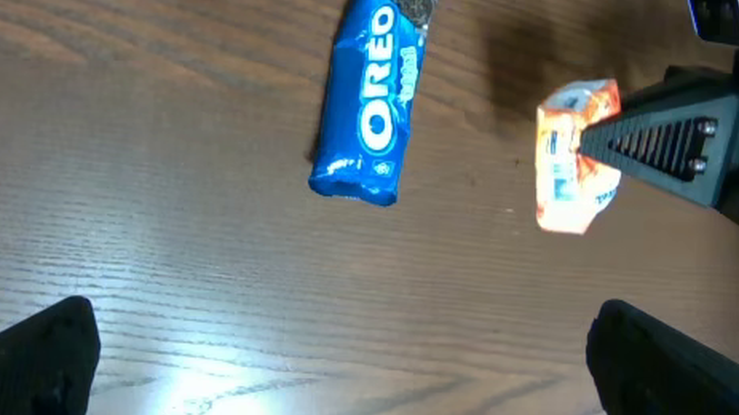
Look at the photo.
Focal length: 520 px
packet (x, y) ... (391, 37)
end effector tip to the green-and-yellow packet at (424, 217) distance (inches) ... not found
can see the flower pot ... no
